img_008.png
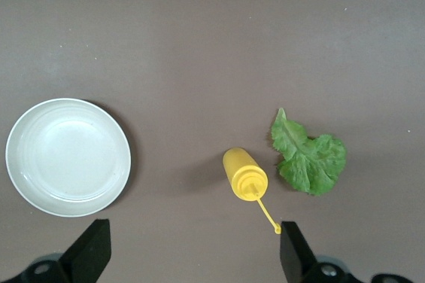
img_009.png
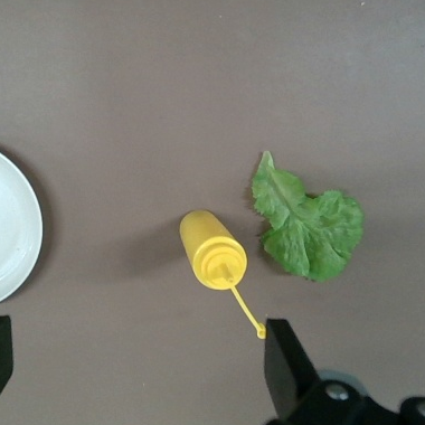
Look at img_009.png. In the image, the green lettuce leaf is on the right.
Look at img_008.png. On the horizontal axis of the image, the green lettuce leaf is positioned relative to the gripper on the right.
